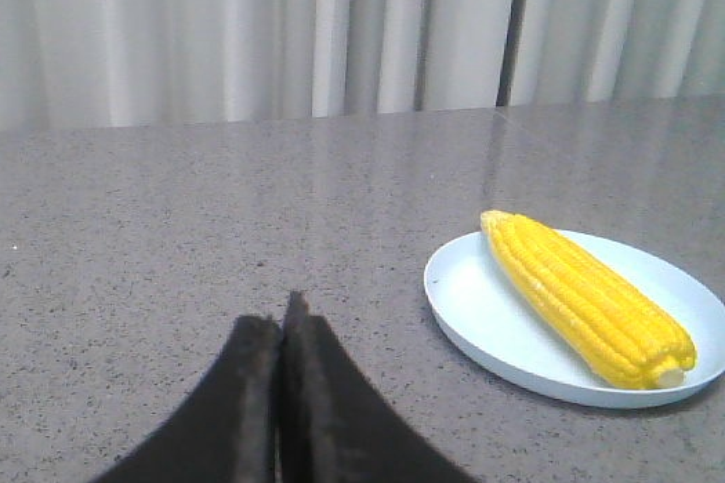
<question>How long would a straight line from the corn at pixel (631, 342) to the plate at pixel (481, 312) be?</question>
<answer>Roughly 9.5 cm.</answer>
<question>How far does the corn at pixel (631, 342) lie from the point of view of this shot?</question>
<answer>I'd estimate 36.9 cm.</answer>
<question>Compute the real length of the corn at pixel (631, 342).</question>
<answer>Around 16.8 cm, longest side.</answer>
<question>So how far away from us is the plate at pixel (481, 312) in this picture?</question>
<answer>The plate at pixel (481, 312) sits about 44.3 cm away.</answer>
